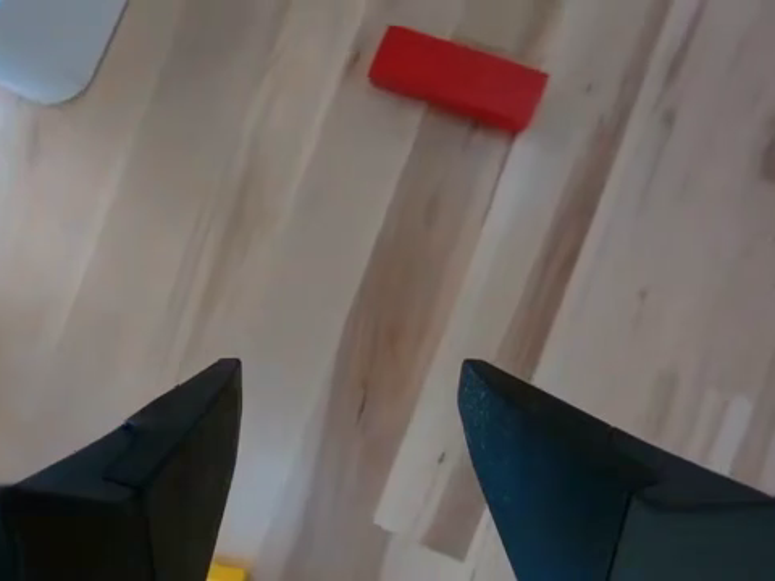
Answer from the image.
[request] With depth held fixed, what translation aligns the gripper with the red bar? Use a full sentence.
[reply] Getting the TCP in line with the red bar takes 45 millimeters to the right and 70 millimeters up.
[request] What is the projected distance from the fingertips to the red bar along the approach direction? Use a full sentence.
[reply] Ignoring sideways offset, the red bar is ahead of the fingertips along the approach axis by 159 millimeters.
